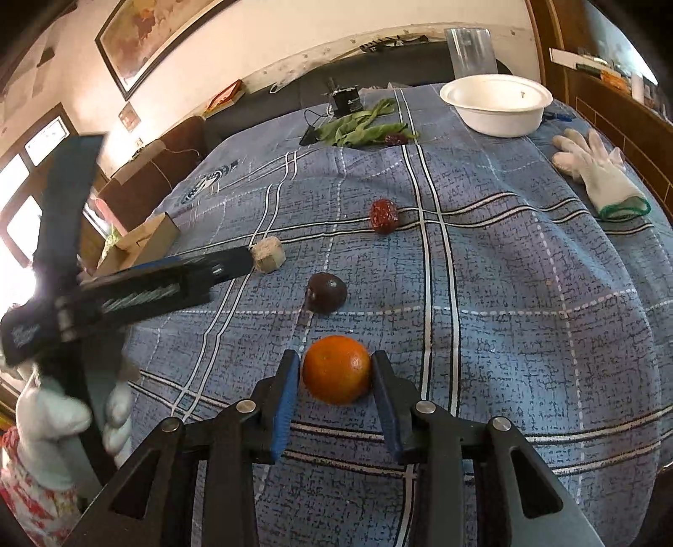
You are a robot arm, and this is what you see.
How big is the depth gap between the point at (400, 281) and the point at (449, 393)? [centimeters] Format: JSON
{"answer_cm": 4.7}
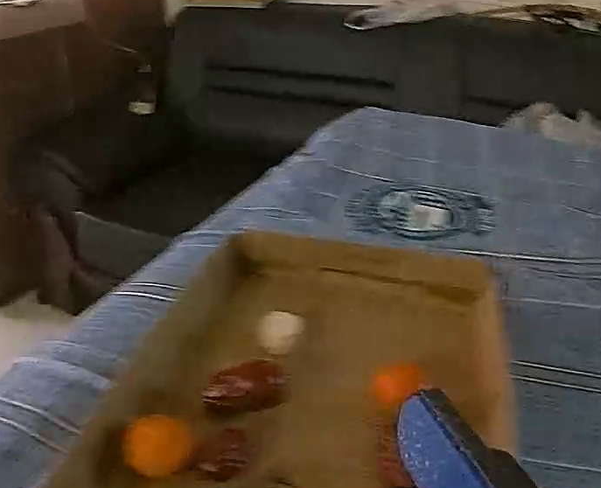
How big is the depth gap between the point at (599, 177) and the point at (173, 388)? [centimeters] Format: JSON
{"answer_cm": 32.9}
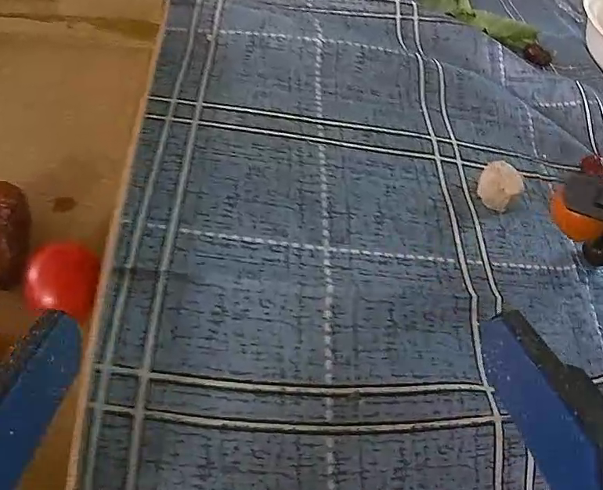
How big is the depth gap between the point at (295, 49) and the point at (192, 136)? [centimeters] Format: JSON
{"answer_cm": 5.0}
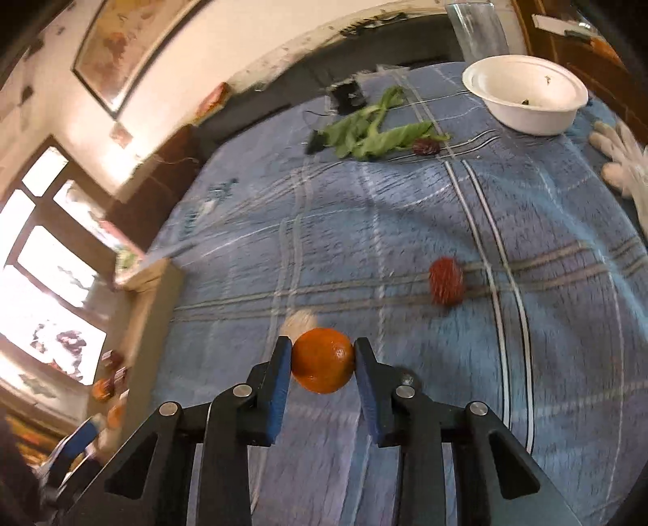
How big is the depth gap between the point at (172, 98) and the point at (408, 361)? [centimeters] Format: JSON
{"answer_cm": 113.6}
